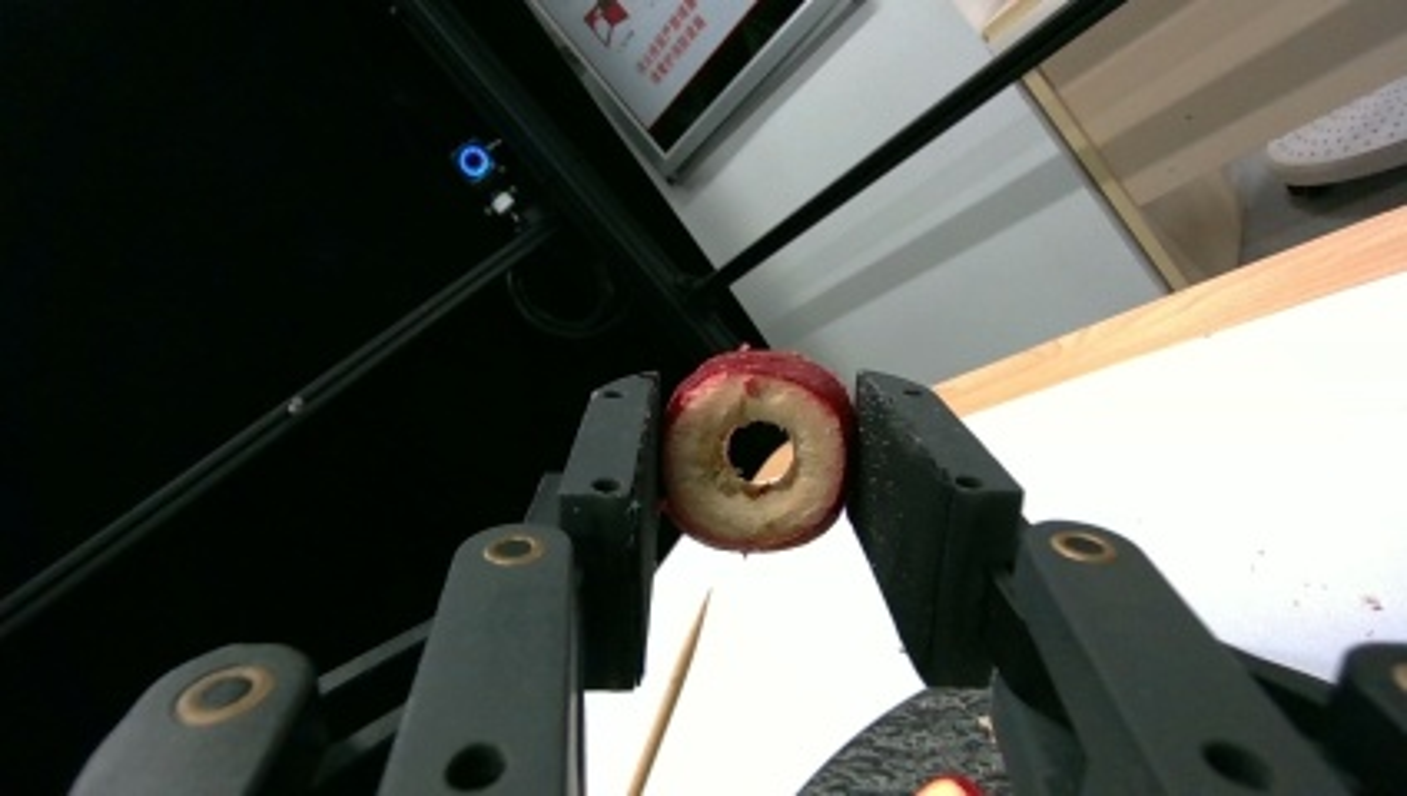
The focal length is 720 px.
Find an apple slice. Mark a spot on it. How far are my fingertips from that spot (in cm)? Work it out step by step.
Where the fingertips would meet: pixel (758, 439), depth: about 11.2 cm
Apple slice: pixel (754, 389), depth: about 10.5 cm
Forward = object depth - fingertip depth = 10.5 - 11.2 = -0.7 cm
Right of the fingertips: about -0.1 cm
Down from the fingertips: about -0.8 cm
Total distance = sqrt(forward^2 + right^2 + down^2) = sqrt((-0.7)^2 + (-0.1)^2 + (-0.8)^2) = 1.1 cm
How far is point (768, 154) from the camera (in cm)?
164.5
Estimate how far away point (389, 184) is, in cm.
146.1
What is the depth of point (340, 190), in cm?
140.0
